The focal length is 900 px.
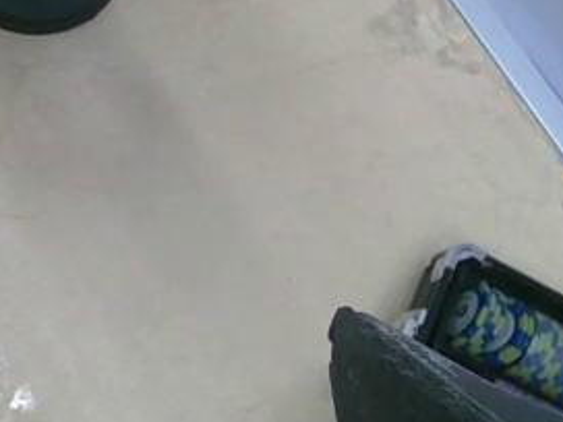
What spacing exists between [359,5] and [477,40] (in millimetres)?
80

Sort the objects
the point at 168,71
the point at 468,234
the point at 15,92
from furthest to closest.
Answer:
the point at 468,234, the point at 168,71, the point at 15,92

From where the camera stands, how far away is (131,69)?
51.9cm

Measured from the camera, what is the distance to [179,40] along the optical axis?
20.99 inches

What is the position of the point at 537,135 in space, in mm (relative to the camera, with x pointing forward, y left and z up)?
(598, -153, 46)

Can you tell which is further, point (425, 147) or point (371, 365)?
point (425, 147)

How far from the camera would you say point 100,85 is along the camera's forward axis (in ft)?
1.68

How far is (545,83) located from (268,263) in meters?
0.22

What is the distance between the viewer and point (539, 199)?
58.7 cm

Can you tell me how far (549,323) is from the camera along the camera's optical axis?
0.52 meters

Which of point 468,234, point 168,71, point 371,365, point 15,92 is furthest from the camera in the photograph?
point 468,234

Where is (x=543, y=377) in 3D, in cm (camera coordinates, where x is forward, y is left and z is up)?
(51.3, -13.5, -8.9)

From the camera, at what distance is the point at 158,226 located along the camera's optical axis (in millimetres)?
503

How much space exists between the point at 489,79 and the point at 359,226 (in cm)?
13.3

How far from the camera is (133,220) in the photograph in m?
0.50

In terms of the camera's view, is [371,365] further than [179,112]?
No

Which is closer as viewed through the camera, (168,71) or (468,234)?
(168,71)

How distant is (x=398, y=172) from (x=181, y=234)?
14.0 cm

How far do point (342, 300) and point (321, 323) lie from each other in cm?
1.9

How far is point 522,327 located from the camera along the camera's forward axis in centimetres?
51.3

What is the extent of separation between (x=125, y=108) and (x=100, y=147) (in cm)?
2.8

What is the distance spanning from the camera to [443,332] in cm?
50.5

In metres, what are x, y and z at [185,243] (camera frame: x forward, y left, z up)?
(0.506, 0.055, -0.018)
